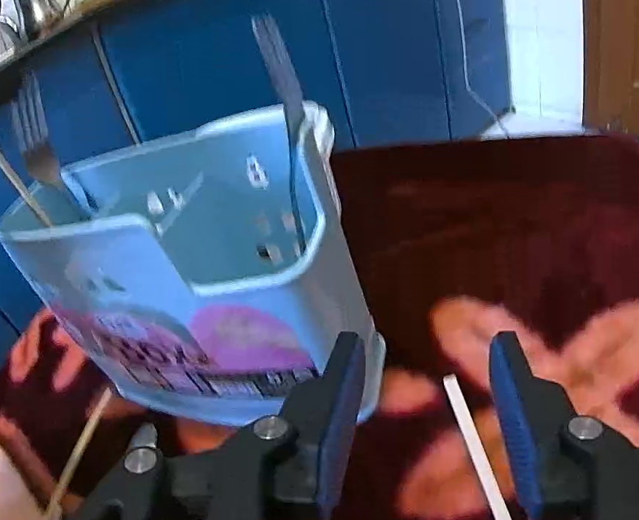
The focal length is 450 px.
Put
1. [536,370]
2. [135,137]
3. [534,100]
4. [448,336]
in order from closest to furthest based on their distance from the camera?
[536,370] → [448,336] → [135,137] → [534,100]

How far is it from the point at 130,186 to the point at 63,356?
0.662ft

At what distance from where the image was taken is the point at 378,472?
0.640 feet

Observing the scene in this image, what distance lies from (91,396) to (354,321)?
21.9 cm

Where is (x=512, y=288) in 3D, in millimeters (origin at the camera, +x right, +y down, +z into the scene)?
(115, 18, 251)

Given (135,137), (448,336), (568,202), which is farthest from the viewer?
(135,137)

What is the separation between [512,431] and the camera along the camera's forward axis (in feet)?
0.28

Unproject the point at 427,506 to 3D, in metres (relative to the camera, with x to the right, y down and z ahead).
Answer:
(0.042, 0.110, 0.173)

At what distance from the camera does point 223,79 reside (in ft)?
2.55

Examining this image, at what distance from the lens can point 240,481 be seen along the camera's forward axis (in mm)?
68

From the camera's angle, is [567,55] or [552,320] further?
[567,55]

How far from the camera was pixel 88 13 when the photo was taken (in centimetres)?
54.8

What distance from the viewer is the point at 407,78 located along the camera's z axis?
1091mm

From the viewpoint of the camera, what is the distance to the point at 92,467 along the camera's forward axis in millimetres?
237

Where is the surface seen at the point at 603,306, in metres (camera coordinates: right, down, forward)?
(0.160, 0.030, 0.216)

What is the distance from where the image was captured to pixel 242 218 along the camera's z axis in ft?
0.72

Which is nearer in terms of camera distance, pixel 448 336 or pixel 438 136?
pixel 448 336

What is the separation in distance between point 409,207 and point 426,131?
0.97 m

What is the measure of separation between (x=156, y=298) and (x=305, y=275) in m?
0.07

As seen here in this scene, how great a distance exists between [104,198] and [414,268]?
0.20 meters

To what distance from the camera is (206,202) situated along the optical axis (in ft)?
0.69

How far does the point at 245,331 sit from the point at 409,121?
1.09 m

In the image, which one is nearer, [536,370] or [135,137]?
[536,370]
